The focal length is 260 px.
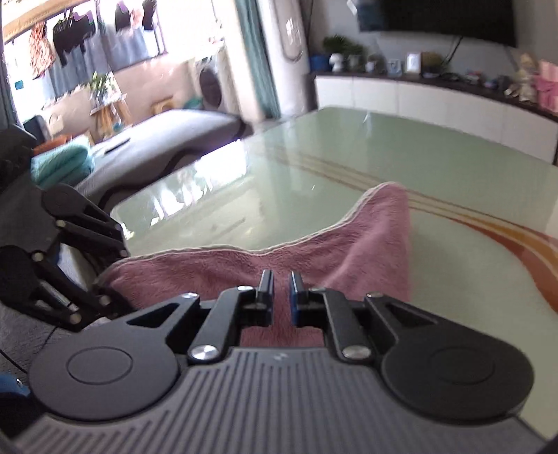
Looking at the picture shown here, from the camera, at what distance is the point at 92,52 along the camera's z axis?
215.9 centimetres

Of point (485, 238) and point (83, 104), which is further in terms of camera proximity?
point (83, 104)

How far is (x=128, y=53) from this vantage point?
8.121ft

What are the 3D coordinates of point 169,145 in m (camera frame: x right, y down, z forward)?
(-0.414, -0.264, 0.889)

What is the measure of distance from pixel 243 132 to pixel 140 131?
68.6 cm

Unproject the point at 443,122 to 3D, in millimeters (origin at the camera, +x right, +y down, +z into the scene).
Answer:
(1000, -575, 1290)

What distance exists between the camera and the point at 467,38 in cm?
104.0

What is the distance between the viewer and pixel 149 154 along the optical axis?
85.6cm

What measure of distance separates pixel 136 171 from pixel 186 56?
3068 millimetres

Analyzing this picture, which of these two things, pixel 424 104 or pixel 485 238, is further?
pixel 424 104

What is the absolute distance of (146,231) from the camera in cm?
35.4

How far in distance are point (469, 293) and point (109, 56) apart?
12.570 ft

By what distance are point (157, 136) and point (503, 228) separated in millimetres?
1213

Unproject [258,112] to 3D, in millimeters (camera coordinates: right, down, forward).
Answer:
(-208, -1010, 2404)

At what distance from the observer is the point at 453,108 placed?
118.8 cm

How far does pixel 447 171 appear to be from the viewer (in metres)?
0.34

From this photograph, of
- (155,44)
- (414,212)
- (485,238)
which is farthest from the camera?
(155,44)

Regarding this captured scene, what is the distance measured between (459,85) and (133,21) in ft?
11.19

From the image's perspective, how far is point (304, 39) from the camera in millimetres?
1898

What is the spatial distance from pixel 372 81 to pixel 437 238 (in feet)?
5.46

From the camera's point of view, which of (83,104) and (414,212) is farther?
(83,104)

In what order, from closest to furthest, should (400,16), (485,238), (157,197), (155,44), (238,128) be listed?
(485,238), (157,197), (238,128), (400,16), (155,44)

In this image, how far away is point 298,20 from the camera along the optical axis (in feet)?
5.77
